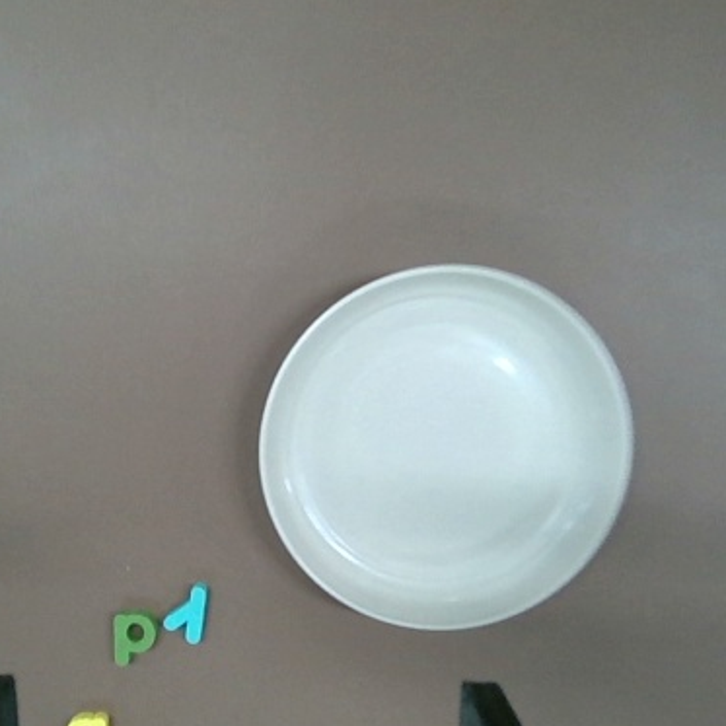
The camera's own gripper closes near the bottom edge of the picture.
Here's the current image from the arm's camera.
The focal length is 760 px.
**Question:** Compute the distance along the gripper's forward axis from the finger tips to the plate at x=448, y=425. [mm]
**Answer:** It's 263 millimeters.

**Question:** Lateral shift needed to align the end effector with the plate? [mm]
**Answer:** Around 99 millimeters to the right.

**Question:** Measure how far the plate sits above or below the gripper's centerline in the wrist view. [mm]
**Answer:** Offset is 29 millimeters up.

